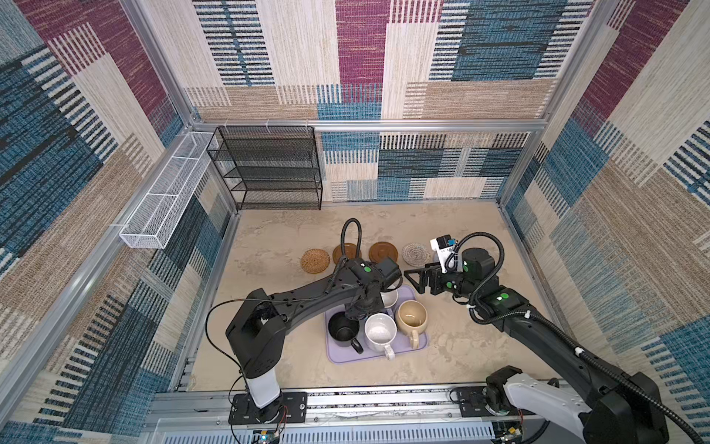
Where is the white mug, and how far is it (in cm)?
(380, 329), 86.6 cm
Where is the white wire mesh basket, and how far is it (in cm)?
(158, 212), 73.8 cm
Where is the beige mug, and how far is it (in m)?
(411, 315), 0.893 m
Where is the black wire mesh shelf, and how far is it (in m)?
(260, 165), 1.111 m
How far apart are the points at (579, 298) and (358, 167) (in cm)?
85.8
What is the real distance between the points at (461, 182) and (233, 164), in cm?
92.7
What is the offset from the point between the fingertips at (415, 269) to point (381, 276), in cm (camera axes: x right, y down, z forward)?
-10.8, -0.4, -14.7
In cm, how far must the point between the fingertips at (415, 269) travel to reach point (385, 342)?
21.6
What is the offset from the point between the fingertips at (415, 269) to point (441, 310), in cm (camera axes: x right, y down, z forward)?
11.0, 15.1, 12.3
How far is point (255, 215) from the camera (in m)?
1.205
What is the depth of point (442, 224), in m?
1.174
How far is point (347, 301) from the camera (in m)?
0.573
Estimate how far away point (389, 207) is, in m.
1.248
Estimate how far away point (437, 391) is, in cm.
78.4
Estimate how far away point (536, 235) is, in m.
1.046
